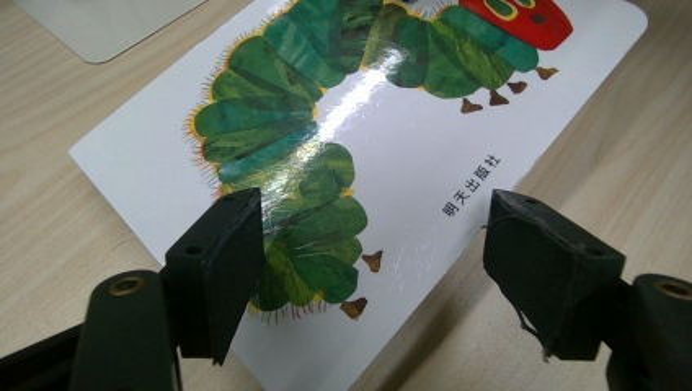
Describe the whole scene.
A white book cover with a large illustrated green caterpillar with a red head lies at an angle on a light wooden surface. Two black gripper jaws reach in from the lower left and right, and the corner of another pale, flat object shows at the upper left.
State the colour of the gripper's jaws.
The gripper's jaws are black.
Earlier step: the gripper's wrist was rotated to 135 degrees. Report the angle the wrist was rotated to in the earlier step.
The wrist was rotated to 135 degrees.
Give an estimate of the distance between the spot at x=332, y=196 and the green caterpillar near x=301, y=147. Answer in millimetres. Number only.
21
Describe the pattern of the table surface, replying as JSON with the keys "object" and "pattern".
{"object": "table surface", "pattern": "wood grain"}
